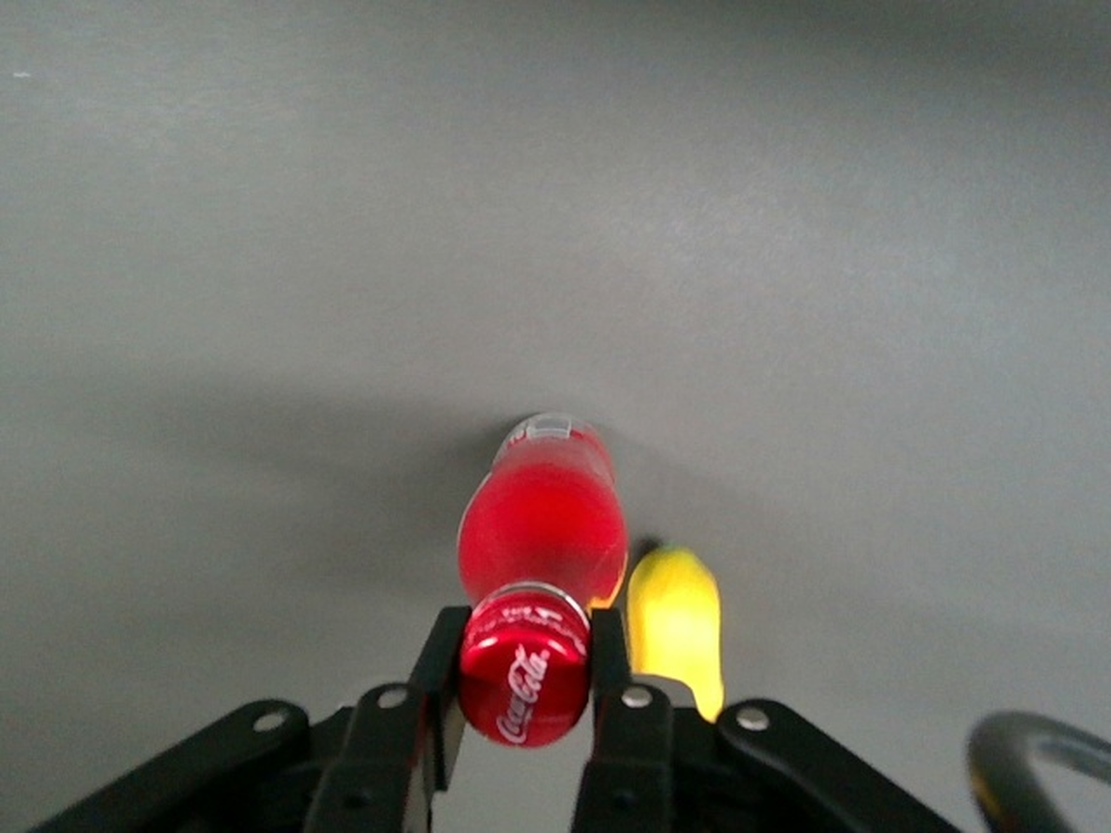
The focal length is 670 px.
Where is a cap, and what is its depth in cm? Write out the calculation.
Location: (526, 637)
Edges: (521, 747), (526, 584)
Span in the image = sqrt((526 - 521)**2 + (747 - 584)**2) = 163 px
Actual span ~ 3.0 cm
Distance = focal length * actual span / span in the image = 670 * 3.0 / 163 = 12.3 cm
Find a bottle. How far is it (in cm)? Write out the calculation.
Location: (542, 530)
Edges: (462, 579), (622, 579)
Span in the image = 622 - 462 = 160 px
Actual span ~ 4.5 cm
Distance = focal length * actual span / span in the image = 670 * 4.5 / 160 = 18.8 cm
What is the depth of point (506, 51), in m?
0.287
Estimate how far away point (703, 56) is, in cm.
28.8
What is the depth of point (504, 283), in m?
0.303
